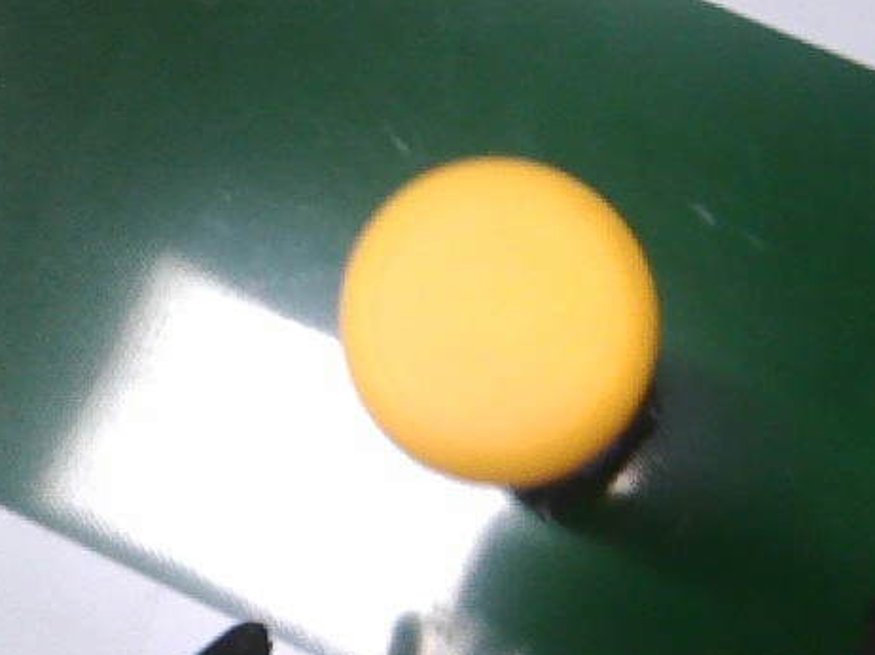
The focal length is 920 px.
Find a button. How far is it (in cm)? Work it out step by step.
Location: (500, 311)
Edges: (473, 480), (526, 161)
Size in the image = sqrt((526 - 473)**2 + (480 - 161)**2) = 323 px
True size ~ 3.5 cm
Distance from the camera = focal length * true size / size in the image = 920 * 3.5 / 323 = 10.0 cm
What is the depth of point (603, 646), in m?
0.179
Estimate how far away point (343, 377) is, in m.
0.186
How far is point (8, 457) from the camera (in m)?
0.187
